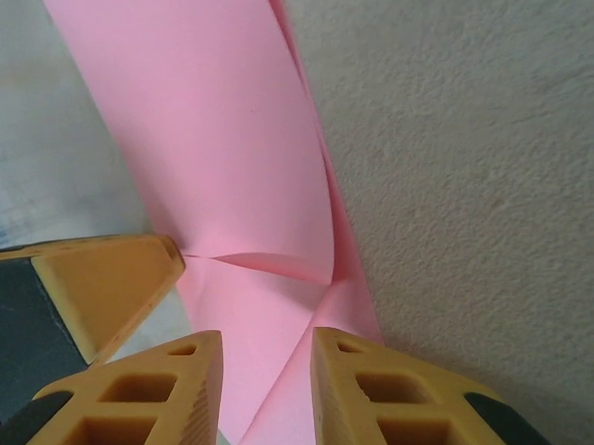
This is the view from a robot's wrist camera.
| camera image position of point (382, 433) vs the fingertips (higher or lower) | Lower. |
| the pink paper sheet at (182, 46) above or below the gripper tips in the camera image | Above. |
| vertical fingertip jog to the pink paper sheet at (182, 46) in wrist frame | Up 6.2 centimetres. |
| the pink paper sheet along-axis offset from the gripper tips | 4.3 centimetres. |
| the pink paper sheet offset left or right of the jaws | Left 2.3 centimetres. |
